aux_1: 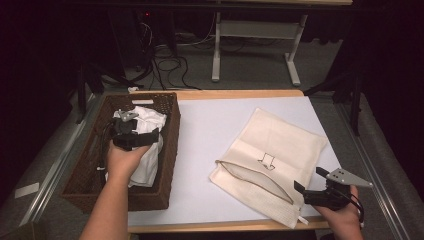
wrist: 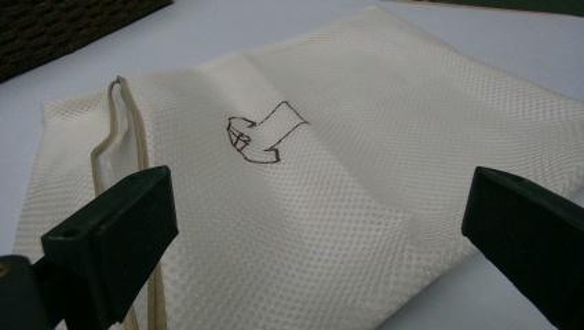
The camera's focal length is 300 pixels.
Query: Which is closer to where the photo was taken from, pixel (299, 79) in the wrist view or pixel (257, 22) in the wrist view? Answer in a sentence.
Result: Pixel (299, 79) in the wrist view sits closer.
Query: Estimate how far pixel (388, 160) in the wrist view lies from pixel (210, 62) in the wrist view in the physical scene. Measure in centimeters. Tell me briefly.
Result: Best guess: 20.9 cm.
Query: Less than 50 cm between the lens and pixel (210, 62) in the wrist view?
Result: Yes.
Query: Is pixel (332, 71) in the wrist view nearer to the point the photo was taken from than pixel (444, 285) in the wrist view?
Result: No.
